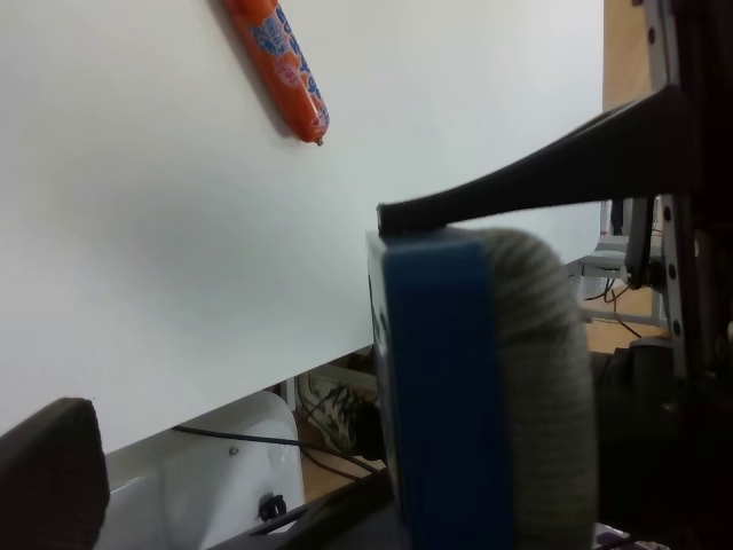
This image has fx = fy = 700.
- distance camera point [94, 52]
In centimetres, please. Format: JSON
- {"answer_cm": 37.1}
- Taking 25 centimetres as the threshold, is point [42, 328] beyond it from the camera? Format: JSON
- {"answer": true}
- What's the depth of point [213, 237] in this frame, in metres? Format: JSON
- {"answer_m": 0.440}
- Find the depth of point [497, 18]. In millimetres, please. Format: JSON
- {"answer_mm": 680}
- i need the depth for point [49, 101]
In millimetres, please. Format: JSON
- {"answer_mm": 355}
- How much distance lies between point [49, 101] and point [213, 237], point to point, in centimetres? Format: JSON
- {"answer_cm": 12.3}
